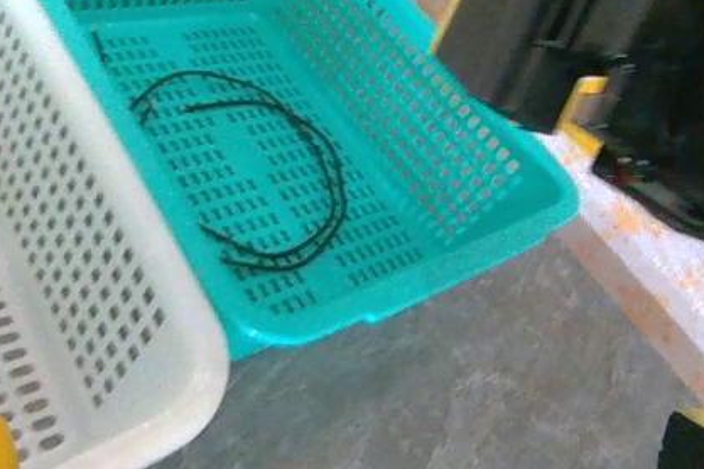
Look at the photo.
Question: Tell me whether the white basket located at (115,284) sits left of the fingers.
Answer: yes

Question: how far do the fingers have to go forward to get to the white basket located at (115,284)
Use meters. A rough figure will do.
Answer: 0.17 meters

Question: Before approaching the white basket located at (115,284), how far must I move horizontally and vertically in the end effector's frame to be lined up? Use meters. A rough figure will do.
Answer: left by 0.10 meters, down by 0.09 meters

